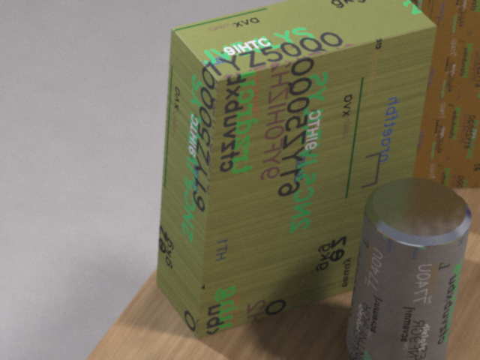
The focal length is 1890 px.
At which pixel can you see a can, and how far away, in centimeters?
[407,271], 115.9 centimeters

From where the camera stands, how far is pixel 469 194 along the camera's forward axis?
138.1 cm

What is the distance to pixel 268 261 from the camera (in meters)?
1.23

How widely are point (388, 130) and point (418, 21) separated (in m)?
0.08

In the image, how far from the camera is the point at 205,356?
4.022ft

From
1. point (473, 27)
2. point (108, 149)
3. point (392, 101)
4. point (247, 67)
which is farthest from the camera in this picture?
point (108, 149)

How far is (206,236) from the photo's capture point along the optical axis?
118.4 cm

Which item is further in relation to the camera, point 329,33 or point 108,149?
point 108,149

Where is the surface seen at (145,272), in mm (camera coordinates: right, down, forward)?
(-119, 117, 2394)

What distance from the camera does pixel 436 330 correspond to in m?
1.20

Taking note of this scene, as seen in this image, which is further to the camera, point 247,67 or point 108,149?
point 108,149

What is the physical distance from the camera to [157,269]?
4.164ft

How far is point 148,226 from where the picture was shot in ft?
8.09

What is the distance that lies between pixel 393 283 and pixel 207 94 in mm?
167

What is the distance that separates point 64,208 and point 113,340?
4.142 ft

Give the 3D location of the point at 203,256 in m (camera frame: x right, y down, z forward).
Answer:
(-0.023, 0.048, 1.194)

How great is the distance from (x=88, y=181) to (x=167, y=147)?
1339 mm

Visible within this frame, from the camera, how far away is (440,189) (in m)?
1.18
